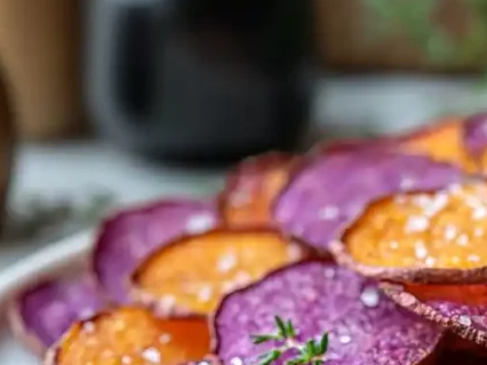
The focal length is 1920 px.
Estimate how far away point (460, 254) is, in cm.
38.4
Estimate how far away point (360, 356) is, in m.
0.38
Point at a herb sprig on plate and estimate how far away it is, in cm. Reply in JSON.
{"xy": [290, 343], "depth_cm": 38.3}
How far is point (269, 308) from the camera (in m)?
0.40
